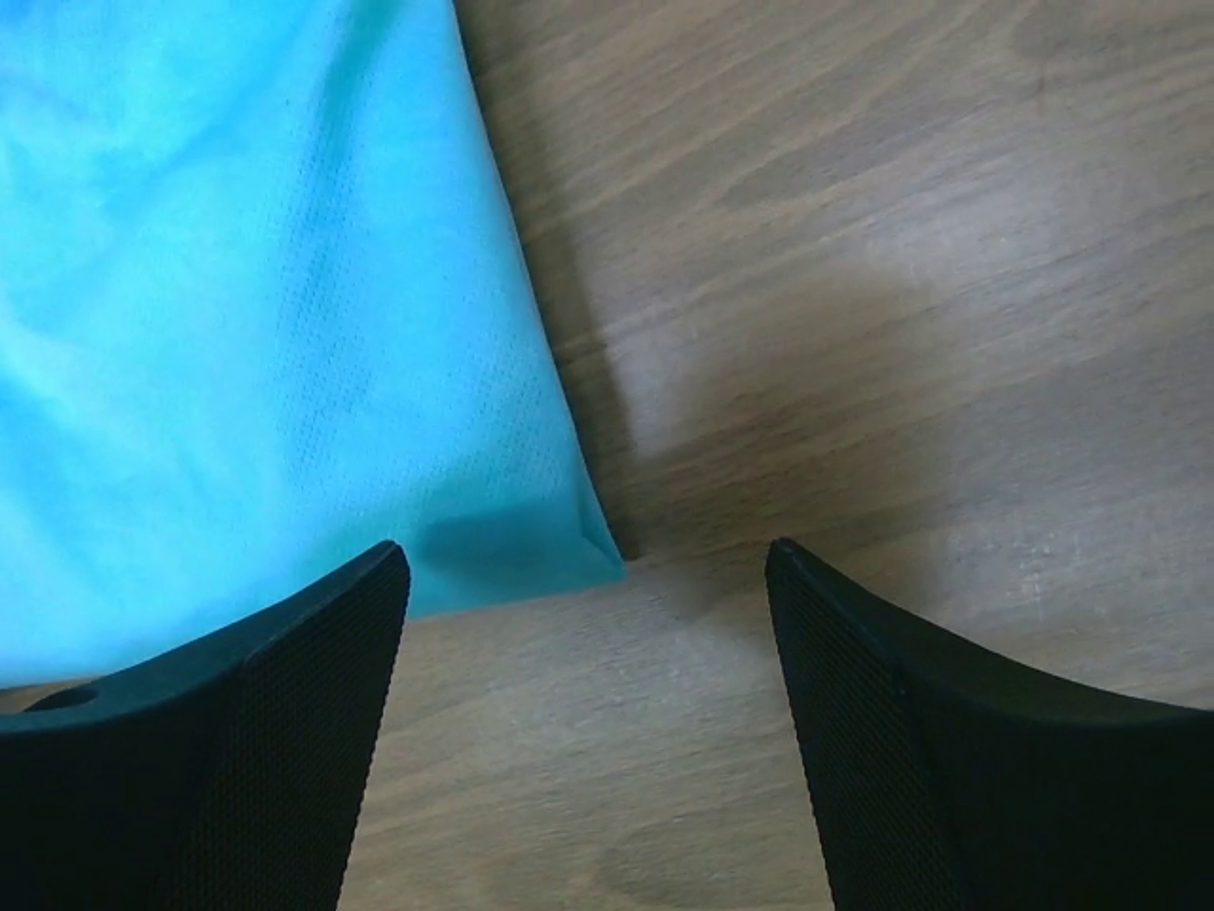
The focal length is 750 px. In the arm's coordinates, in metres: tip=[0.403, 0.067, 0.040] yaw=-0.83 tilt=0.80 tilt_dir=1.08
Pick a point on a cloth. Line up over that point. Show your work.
Cloth: at (275, 359)
Spot straight below the gripper: (602, 544)
Error right in the image ~ -0.067 m
Error up in the image ~ 0.039 m
Image right, in the arm's axes = (cos(yaw), sin(yaw)) = (cos(-0.83), sin(-0.83)) = (0.675, -0.738)
Image up, in the arm's axes = (-sin(yaw), cos(yaw)) = (0.738, 0.675)
Move = error right * image right + error up * image up = -0.067 * (0.675, -0.738) + 0.039 * (0.738, 0.675) = (-0.016, 0.076) m
New position = tip + move = (0.403, 0.067) + (-0.016, 0.076) = (0.387, 0.143) m
Length of the move = sqrt((-0.016)**2 + 0.076**2) = 0.078 m
Lined up before moving (within 0.02 m)? 0.078 >= 0.02, so no
